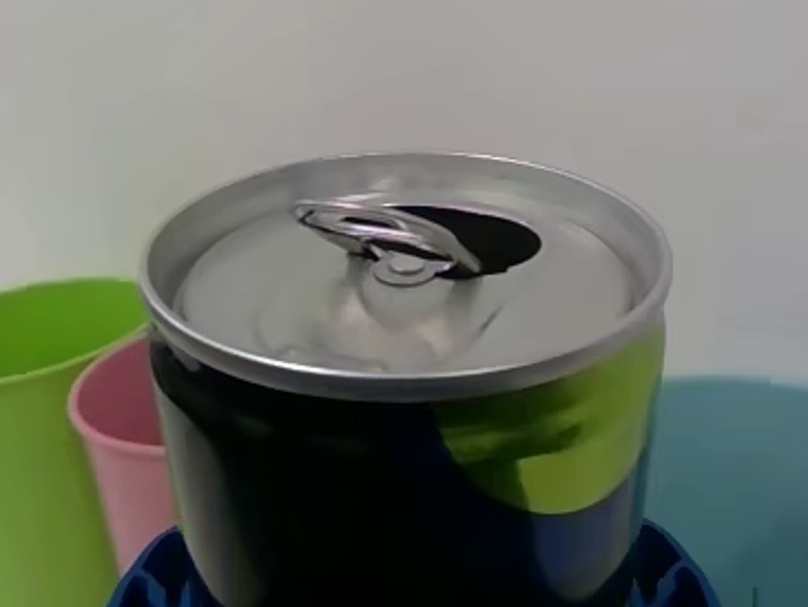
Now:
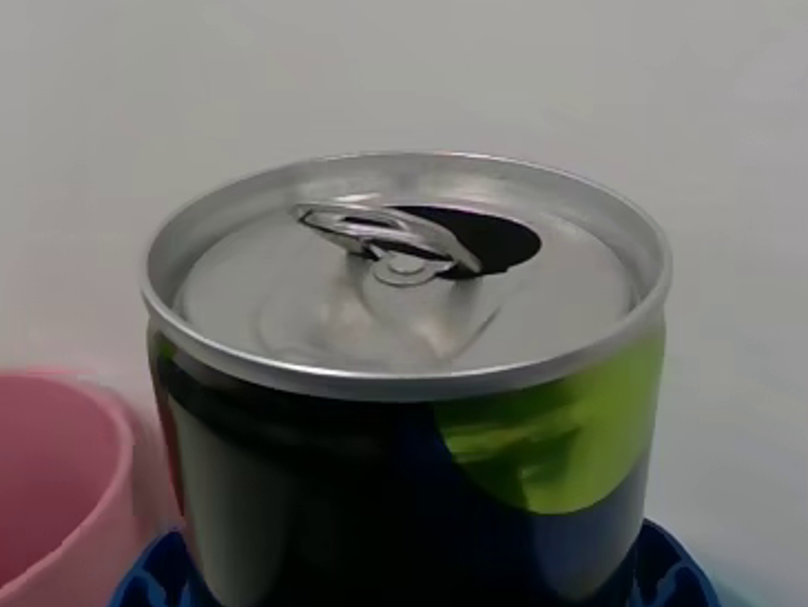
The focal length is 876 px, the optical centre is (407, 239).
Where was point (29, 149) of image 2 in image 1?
[333, 129]
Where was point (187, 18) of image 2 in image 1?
[461, 27]
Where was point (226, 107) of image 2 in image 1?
[488, 87]
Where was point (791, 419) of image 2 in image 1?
out of view
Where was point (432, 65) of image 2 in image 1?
[641, 46]
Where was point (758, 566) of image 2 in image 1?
out of view
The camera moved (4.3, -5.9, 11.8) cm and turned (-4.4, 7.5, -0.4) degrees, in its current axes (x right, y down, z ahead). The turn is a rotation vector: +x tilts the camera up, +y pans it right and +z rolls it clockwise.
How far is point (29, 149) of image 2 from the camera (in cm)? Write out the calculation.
Match in image 1: (333, 129)
Lens distortion: small
Without the rotation = (333, 129) rotated by (4.4, -7.5, 0.4) degrees = (215, 56)
Parallax in x = 215 - 29 = 186 px
Pixels from centre = 215 - 407 = -192 px
Depth = (focal length * move right - pixels from centre * move ahead) / parallax = (876 * 4.3 - (-192) * 11.8) / 186 = (3766.8 - (-2265.6)) / 186 = 6032.4 / 186 = 32.4 cm
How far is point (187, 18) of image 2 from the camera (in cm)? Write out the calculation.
Match in image 1: (461, 27)
Lens distortion: small
Without the rotation = (461, 27) rotated by (4.4, -7.5, 0.4) degrees = (348, -46)
Parallax in x = 348 - 187 = 161 px
Pixels from centre = 348 - 407 = -59 px
Depth = (focal length * move right - pixels from centre * move ahead) / parallax = (876 * 4.3 - (-59) * 11.8) / 161 = (3766.8 - (-696.2)) / 161 = 4463 / 161 = 27.7 cm
